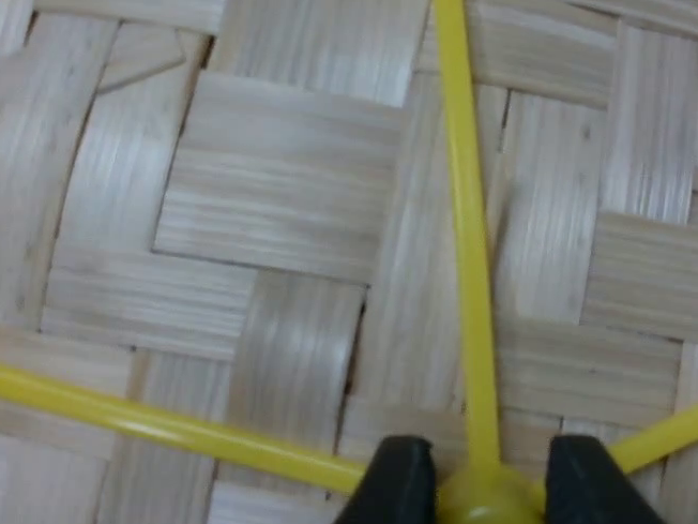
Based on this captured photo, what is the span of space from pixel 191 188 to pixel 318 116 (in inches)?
0.83

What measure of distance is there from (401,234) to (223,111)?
0.103 feet

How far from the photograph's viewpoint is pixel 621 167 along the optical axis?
141mm

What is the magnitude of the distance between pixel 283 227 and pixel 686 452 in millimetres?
66

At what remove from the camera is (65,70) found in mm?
146

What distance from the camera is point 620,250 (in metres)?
0.140

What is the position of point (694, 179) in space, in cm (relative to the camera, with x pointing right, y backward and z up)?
(5.1, -14.1, 1.2)

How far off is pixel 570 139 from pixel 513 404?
4.0 centimetres

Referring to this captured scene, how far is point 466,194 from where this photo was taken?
0.457 ft

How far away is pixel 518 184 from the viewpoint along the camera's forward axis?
5.55 inches

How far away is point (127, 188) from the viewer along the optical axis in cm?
14.1

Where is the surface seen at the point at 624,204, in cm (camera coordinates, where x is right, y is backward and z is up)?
(4.1, -14.0, 0.9)

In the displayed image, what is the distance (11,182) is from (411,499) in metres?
0.079

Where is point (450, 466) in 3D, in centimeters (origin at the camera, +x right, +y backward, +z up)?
(1.4, -13.6, -2.9)

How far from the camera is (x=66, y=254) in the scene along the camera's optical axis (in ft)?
0.461

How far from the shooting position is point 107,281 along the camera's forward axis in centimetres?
13.9

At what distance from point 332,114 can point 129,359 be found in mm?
45

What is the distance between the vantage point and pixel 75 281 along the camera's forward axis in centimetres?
14.0
